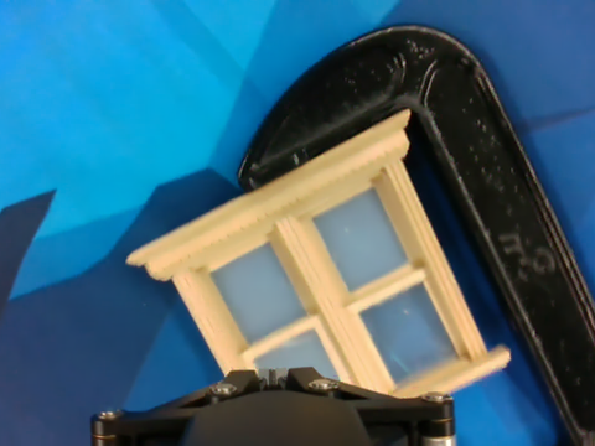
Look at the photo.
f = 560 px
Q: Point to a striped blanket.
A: There isn't a striped blanket in this view.
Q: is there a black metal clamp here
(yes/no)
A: Yes
